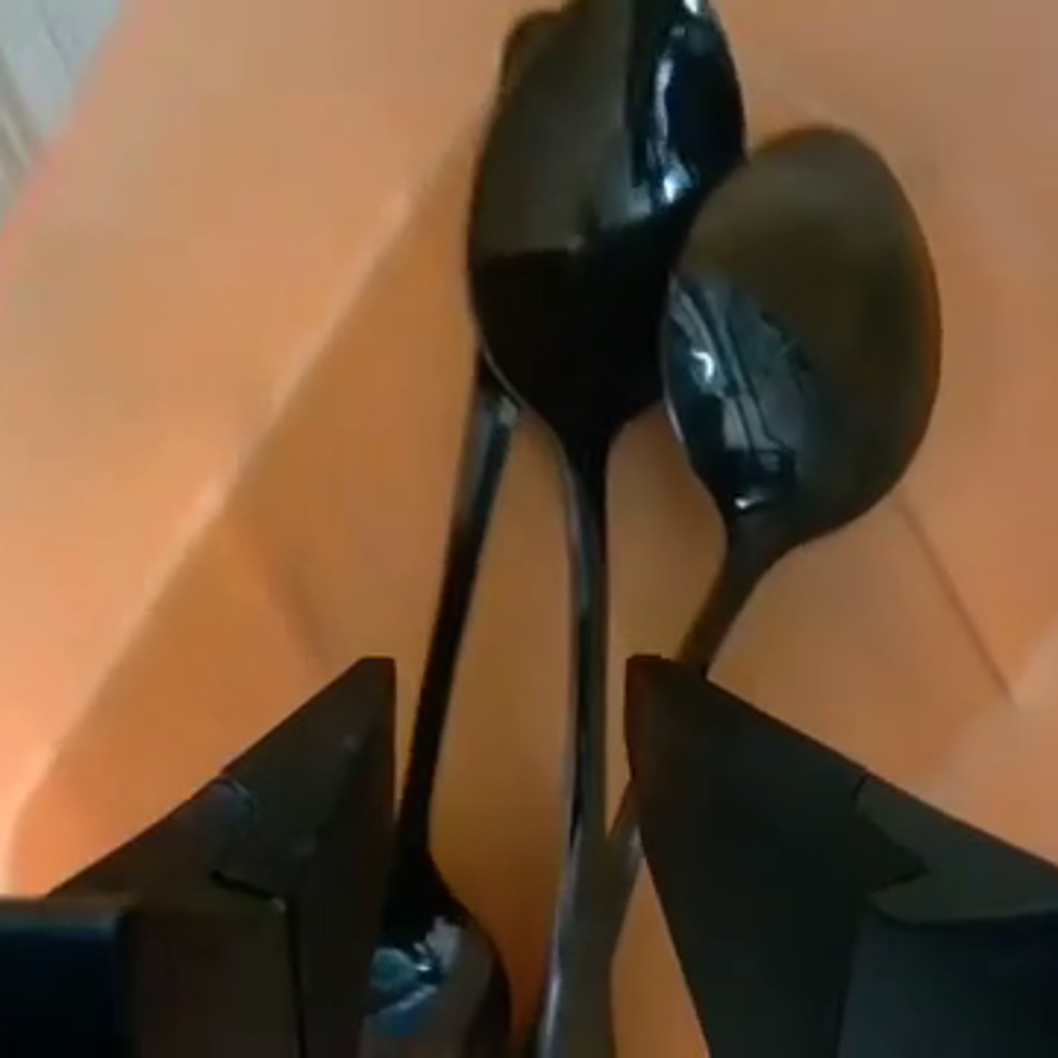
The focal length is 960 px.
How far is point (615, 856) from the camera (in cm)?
13.6
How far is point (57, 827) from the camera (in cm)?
15.0
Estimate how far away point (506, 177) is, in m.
0.123
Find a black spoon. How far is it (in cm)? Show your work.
Position in the image: (800, 336)
Endpoints: (667, 405), (934, 388)
Span in the image = sqrt((934 - 667)^2 + (405 - 388)^2) = 268 px
Real span: about 3.4 cm
Distance from the camera = focal length * real span / span in the image = 960 * 3.4 / 268 = 12.2 cm
